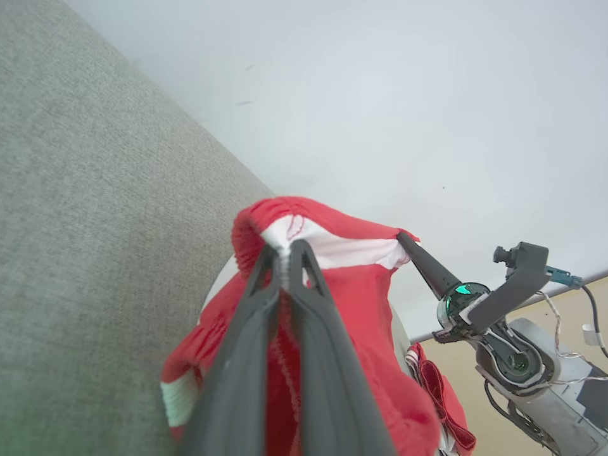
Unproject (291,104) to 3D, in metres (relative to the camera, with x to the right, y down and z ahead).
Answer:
(-0.018, -0.167, 0.415)

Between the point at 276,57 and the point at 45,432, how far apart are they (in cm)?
38.8

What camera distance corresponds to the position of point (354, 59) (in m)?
0.39

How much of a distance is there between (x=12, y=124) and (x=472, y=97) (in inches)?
20.78

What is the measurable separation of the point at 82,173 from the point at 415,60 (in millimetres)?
419

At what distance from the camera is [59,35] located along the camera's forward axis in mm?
139

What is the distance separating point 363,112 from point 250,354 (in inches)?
17.28

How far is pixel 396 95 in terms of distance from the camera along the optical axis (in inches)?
17.18

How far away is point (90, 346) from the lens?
9.1cm

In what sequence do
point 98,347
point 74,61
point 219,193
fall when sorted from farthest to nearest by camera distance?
1. point 219,193
2. point 74,61
3. point 98,347

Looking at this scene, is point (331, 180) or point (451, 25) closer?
point (451, 25)

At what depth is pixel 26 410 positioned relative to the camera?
7.1 centimetres

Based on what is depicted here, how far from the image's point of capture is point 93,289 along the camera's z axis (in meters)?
0.10

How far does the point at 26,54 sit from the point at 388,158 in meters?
0.48

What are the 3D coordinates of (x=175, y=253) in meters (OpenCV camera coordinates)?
(-0.061, 0.012, 0.142)

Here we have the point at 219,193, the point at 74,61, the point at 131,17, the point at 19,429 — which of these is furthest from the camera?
the point at 131,17

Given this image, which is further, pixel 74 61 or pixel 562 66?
pixel 562 66

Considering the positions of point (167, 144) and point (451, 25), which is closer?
point (167, 144)

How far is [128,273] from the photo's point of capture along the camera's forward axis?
0.376 ft

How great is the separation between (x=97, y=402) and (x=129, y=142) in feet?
0.38

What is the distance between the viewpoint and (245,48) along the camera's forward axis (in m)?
0.34

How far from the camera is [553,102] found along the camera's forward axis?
1.618ft

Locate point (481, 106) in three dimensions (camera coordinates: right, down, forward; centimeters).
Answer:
(26.6, -18.3, 47.5)
